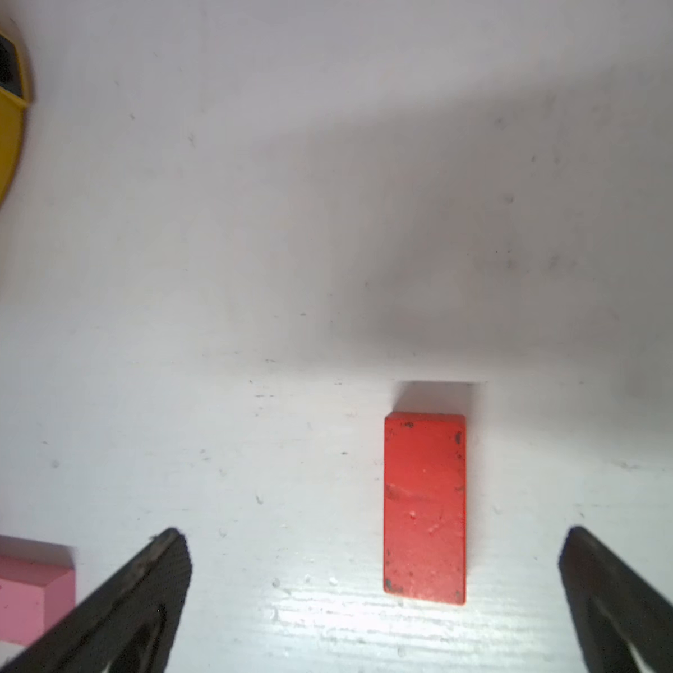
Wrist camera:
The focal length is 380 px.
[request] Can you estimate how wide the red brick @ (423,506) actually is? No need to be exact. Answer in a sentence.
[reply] That'd be about 3 cm.
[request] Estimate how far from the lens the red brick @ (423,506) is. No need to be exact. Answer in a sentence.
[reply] Its depth is about 14 cm.
